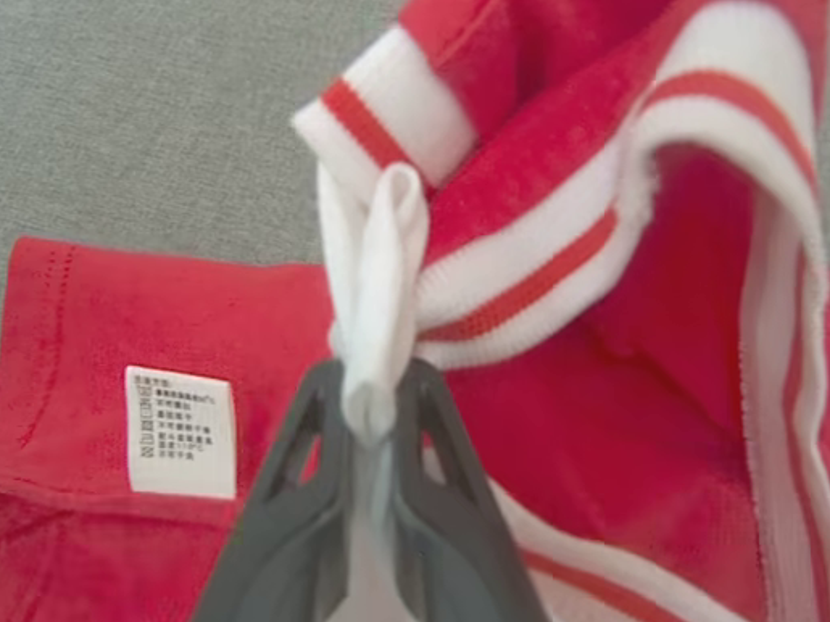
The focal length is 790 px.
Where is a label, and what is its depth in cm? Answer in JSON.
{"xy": [179, 406], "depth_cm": 20.1}
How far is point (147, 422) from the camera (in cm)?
19.8
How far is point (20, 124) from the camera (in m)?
0.276
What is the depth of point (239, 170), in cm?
25.6
